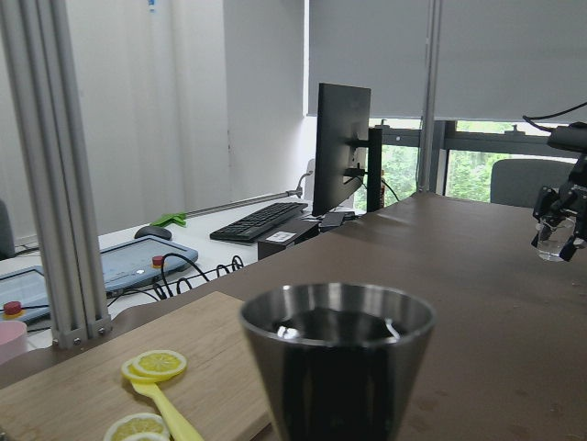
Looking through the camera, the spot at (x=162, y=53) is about 250.9 cm away.
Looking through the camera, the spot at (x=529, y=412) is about 44.3 cm away.
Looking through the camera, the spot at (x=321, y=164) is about 101.6 cm away.
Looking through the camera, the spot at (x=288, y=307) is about 12.1 cm away.
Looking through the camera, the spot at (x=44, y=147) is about 48.0 cm away.
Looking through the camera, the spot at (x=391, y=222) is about 112.5 cm away.
